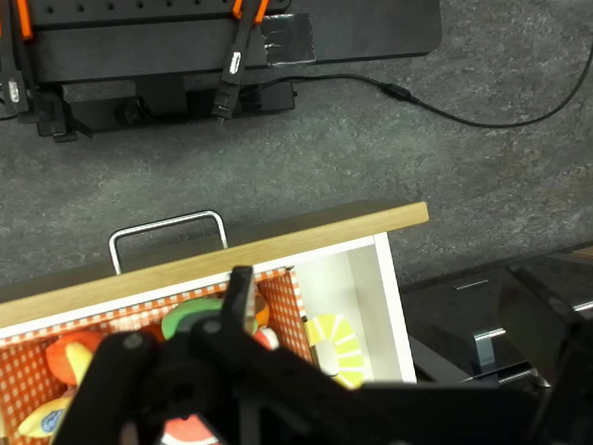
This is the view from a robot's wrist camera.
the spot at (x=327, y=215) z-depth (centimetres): 44.6
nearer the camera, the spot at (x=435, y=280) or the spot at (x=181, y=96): spot at (x=181, y=96)
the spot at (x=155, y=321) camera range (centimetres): 45.8
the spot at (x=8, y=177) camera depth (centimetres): 108.5
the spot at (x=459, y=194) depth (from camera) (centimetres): 129.9
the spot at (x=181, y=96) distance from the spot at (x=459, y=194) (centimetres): 82.6
